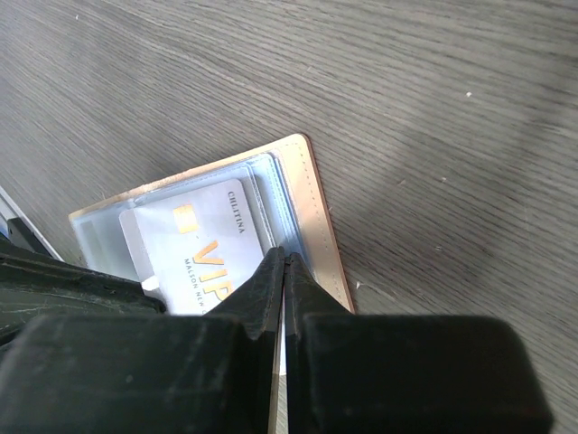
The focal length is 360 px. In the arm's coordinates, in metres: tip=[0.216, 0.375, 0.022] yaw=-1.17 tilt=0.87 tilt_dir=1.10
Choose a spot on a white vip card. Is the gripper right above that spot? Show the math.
White vip card: pixel (194, 258)
Where the gripper would land: (296, 253)
Error right in the image ≈ -0.029 m
Error up in the image ≈ 0.000 m
Image right, in the arm's axes = (cos(yaw), sin(yaw)) = (cos(-1.17), sin(-1.17)) = (0.390, -0.921)
Image up, in the arm's axes = (-sin(yaw), cos(yaw)) = (0.921, 0.390)
Move = error right × image right + error up × image up = -0.029 × (0.390, -0.921) + 0.000 × (0.921, 0.390) = (-0.011, 0.027) m
New position = tip + move = (0.216, 0.375) + (-0.011, 0.027) = (0.205, 0.402) m
Length of the move = √((-0.011)² + 0.027²) = 0.029 m
Lined up (within 0.02 m)? 0.029 ≥ 0.02, so no
